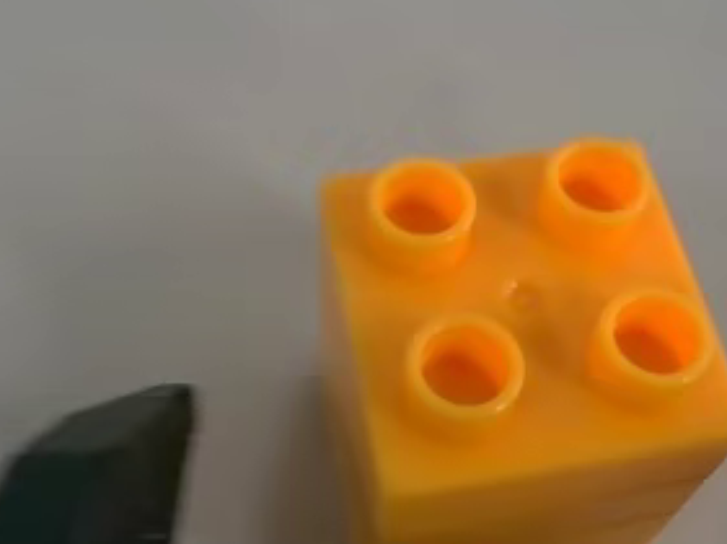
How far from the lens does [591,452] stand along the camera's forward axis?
8.8cm

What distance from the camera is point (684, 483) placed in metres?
0.096

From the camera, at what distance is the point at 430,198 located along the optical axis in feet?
0.334

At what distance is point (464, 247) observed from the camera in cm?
9.8

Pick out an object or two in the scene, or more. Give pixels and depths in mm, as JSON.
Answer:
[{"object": "cube", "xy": [523, 363], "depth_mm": 93}]

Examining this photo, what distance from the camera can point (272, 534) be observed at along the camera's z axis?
0.115 m

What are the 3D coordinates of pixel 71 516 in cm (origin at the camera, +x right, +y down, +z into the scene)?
(-2.0, 1.7, 7.0)

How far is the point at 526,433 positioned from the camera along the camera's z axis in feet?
0.292

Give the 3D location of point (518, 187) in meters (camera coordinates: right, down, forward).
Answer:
(0.016, -0.009, 0.105)

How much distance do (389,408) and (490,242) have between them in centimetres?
2.1

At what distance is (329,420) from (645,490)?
40 millimetres

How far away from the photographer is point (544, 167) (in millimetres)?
105

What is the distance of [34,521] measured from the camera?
2.73 inches
